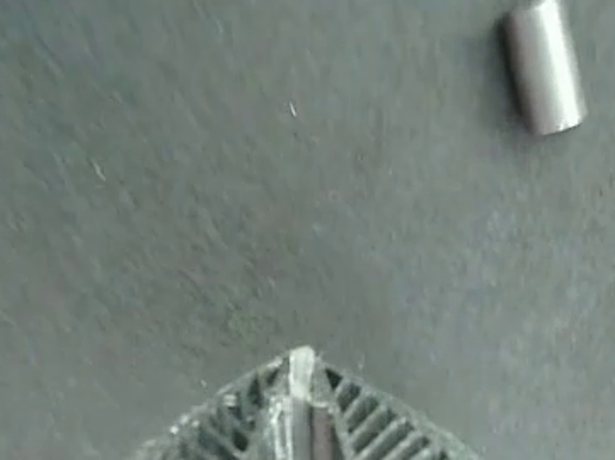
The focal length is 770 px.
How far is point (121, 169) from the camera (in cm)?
23.8
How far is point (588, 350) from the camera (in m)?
0.250
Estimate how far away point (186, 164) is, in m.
0.237
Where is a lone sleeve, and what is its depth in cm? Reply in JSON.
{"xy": [544, 63], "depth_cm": 22.2}
